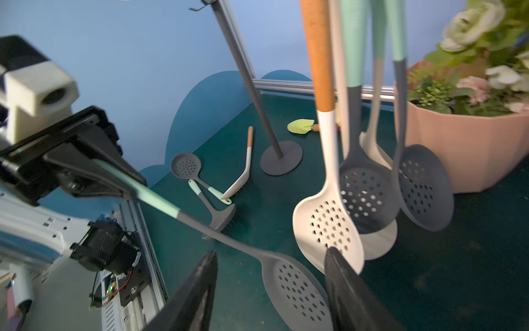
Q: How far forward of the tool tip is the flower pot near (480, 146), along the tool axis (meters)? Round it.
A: 0.18 m more.
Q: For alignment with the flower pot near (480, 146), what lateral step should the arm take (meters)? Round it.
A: Approximately 0.30 m to the right.
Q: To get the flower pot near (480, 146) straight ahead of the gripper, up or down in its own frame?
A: The gripper should go down.
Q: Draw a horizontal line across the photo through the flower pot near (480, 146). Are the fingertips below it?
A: Yes.
